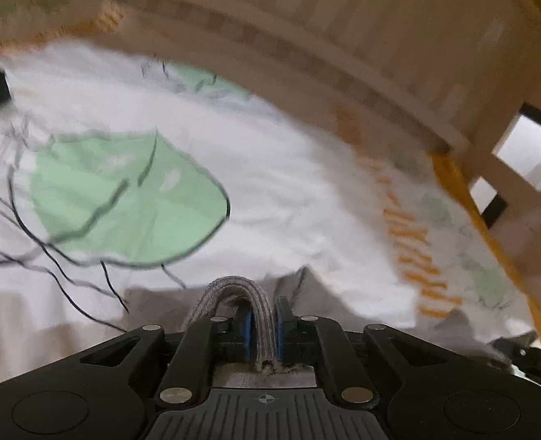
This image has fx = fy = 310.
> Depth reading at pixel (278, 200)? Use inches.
15.3 in
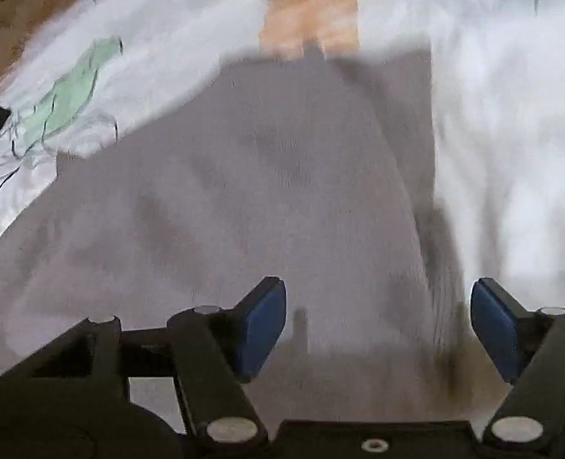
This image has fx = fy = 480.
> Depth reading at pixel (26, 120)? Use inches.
27.7 in
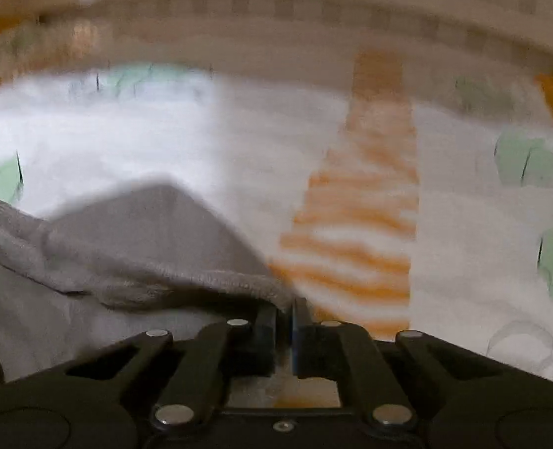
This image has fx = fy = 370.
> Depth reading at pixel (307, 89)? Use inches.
21.7 in
